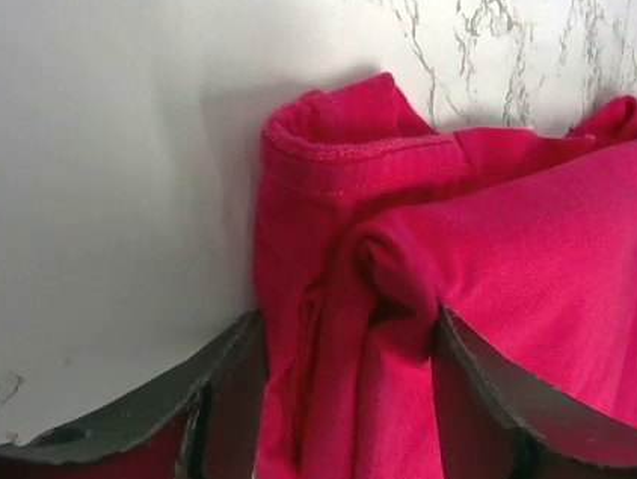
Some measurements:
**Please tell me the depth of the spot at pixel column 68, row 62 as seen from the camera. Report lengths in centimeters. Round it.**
12 cm

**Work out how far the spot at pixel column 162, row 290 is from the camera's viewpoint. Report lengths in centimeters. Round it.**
14 cm

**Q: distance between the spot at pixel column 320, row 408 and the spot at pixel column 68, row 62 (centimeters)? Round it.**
10 cm

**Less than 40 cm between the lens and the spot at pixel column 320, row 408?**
Yep

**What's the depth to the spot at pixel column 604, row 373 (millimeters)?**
226 mm

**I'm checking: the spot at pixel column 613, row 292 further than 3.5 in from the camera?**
Yep

